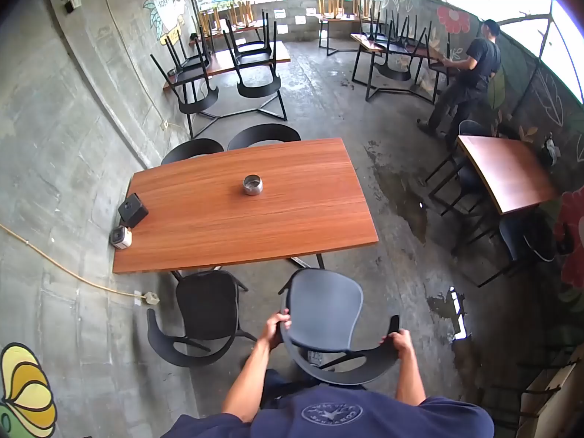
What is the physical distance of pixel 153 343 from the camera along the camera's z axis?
678mm

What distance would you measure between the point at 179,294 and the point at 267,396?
2.438 feet

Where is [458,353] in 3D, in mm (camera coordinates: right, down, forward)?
(1281, 1004, 1153)

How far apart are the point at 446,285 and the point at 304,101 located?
2.439 meters

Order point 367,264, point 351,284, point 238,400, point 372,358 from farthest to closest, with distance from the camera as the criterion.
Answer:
point 367,264 > point 351,284 > point 372,358 > point 238,400

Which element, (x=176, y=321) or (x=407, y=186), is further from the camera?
(x=407, y=186)

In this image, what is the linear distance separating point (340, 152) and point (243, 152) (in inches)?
19.28

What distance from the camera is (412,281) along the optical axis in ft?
4.827

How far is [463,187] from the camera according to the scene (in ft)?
4.599

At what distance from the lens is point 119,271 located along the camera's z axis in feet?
2.743

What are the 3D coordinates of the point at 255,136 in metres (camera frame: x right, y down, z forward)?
(-0.201, -0.457, 1.197)

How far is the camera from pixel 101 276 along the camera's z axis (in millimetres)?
736

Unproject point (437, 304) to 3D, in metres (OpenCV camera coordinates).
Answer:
(1.118, 0.647, 1.392)

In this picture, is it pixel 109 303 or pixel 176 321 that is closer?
pixel 109 303

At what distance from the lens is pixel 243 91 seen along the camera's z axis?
6.006ft

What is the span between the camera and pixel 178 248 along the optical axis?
0.880 m

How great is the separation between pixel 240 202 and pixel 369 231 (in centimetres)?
54.5

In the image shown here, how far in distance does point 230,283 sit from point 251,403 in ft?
2.378

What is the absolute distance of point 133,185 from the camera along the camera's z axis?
3.552ft

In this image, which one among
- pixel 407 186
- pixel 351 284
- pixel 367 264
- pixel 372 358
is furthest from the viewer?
pixel 407 186

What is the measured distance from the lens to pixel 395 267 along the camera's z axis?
153.9 cm

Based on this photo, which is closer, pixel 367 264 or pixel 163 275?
pixel 163 275

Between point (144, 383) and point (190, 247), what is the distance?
771 millimetres
